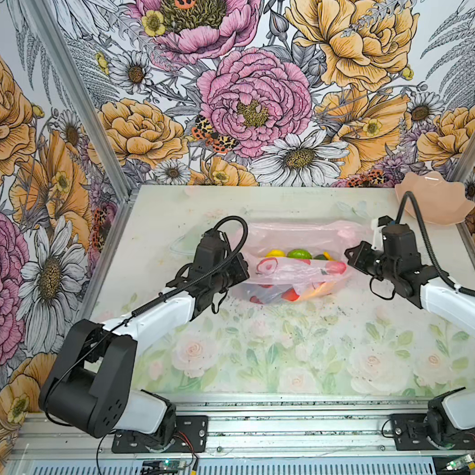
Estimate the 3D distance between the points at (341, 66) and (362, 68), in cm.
5.6
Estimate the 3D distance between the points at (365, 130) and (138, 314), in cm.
86.6
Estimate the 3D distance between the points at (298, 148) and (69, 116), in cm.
67.4
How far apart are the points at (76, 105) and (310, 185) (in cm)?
78.2
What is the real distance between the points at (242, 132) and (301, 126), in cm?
18.8
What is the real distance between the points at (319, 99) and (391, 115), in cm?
22.9
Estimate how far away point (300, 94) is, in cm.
99.7
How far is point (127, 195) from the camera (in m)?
1.261
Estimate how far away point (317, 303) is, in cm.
95.7
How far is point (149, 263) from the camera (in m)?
1.048
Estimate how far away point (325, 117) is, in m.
1.054
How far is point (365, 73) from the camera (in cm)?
95.4
